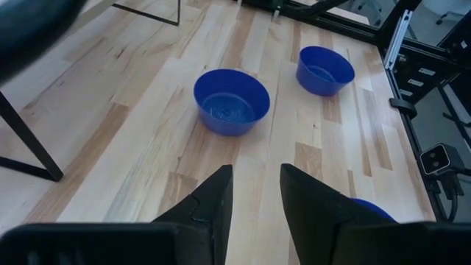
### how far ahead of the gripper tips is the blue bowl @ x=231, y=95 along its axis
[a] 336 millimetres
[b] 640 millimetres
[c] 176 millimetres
[a]

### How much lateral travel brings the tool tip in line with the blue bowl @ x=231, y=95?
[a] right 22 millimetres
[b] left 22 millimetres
[b]

